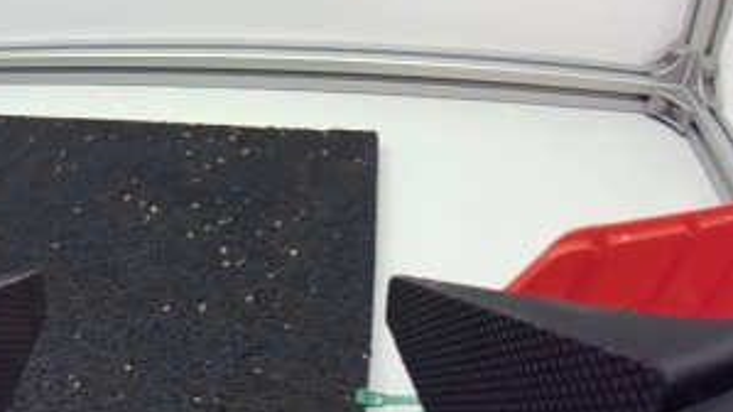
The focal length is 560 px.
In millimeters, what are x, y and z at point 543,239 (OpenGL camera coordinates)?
(144, -29, -436)

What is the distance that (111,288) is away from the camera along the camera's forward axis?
1.164ft

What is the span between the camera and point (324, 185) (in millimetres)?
445

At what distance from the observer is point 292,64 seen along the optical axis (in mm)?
547

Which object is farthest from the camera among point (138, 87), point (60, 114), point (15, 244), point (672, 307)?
point (138, 87)

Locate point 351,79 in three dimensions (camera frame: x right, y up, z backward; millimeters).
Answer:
(-13, 128, -560)

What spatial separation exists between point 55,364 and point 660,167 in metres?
0.549

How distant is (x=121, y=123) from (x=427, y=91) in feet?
1.009

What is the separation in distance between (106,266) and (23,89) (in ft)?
1.061

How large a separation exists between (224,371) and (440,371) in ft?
0.851

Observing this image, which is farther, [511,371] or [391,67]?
[391,67]

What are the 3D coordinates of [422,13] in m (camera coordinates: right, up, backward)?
(0.064, 0.195, -0.553)

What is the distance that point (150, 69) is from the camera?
0.553 metres

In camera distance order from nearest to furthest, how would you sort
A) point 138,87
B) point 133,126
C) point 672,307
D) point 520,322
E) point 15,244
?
point 520,322 → point 672,307 → point 15,244 → point 133,126 → point 138,87

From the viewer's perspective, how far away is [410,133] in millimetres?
521

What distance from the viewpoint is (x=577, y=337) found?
61 millimetres

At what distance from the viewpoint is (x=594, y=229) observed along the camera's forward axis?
0.273 metres

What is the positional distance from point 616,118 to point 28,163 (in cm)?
59.7

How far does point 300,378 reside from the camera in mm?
323

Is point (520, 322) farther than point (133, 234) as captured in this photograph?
No

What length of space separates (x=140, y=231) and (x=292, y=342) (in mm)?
149

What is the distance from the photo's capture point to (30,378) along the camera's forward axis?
29.4 centimetres

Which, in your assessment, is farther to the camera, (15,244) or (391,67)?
(391,67)
